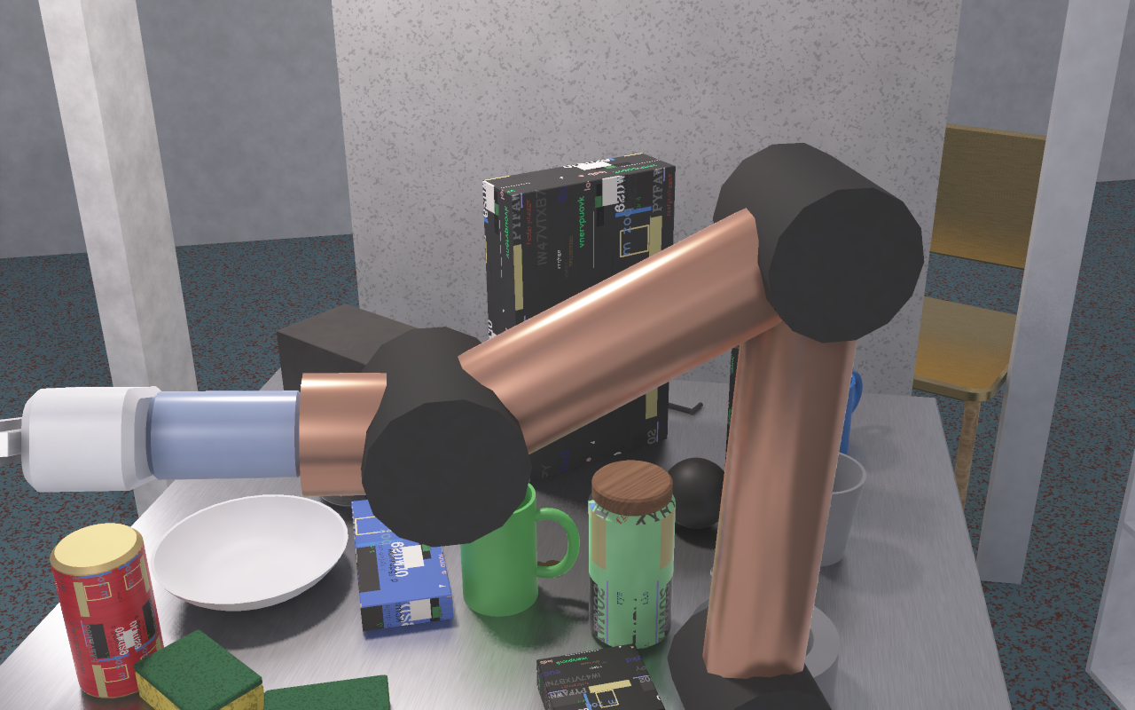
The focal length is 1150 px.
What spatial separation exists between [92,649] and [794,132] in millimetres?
1052

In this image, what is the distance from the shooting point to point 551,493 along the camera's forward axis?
115.8cm

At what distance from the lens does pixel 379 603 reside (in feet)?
3.131

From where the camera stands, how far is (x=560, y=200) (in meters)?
1.074

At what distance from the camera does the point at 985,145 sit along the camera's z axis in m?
2.380

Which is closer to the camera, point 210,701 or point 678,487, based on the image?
point 210,701

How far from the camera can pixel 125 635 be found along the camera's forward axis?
86.9 centimetres

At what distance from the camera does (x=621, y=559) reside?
895 millimetres

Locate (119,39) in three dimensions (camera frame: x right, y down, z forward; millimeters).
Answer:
(-841, -591, 2166)

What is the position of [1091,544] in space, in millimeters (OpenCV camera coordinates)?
(1137, 410, 2502)

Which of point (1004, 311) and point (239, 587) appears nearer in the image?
point (239, 587)

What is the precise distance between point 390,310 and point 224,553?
714 mm

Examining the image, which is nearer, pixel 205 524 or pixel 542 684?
pixel 542 684

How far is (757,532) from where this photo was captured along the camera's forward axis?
666mm

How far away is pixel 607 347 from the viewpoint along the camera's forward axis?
584mm

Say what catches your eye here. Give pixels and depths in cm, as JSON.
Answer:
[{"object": "sponge", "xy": [198, 677], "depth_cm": 86.4}, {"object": "ball", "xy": [697, 492], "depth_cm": 105.9}]

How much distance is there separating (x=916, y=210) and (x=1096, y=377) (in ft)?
6.630

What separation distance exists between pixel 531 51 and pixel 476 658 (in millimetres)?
881
